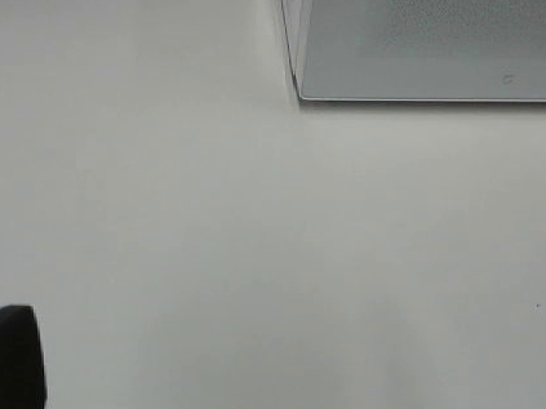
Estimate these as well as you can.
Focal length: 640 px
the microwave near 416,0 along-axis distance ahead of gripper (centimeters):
36.9
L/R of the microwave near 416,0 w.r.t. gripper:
right
